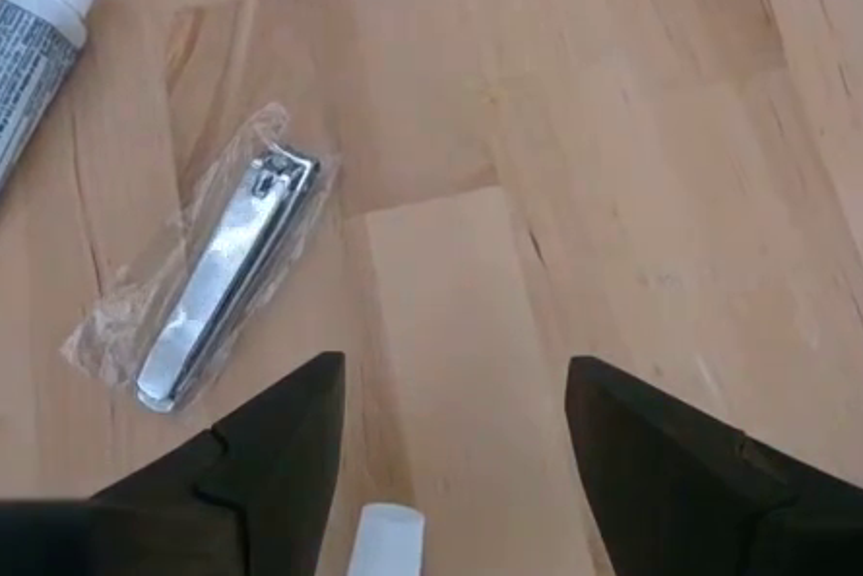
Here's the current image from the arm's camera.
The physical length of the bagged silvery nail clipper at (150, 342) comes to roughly 82 mm.
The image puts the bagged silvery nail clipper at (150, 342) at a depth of 173 mm.
